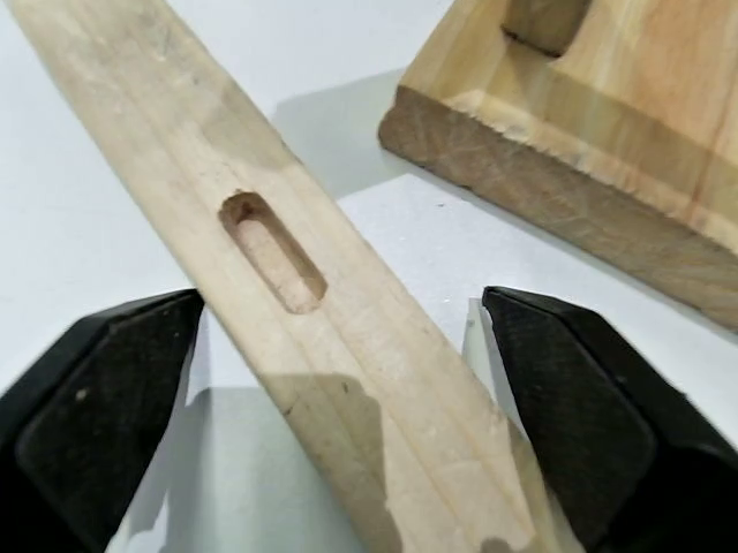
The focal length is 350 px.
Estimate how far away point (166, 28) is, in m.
0.102
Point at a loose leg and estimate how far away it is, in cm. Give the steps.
Pixel: (347, 369)
Endpoints: (218, 320), (354, 228)
Span in the image = √((354 − 218)² + (320 − 228)²) = 164 px
True span ≈ 4.0 cm
Depth = focal length × true span / span in the image = 350 × 4.0 / 164 = 8.5 cm
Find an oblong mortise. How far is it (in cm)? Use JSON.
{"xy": [271, 252], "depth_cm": 9.2}
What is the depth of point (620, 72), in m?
0.097
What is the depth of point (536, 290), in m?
0.108
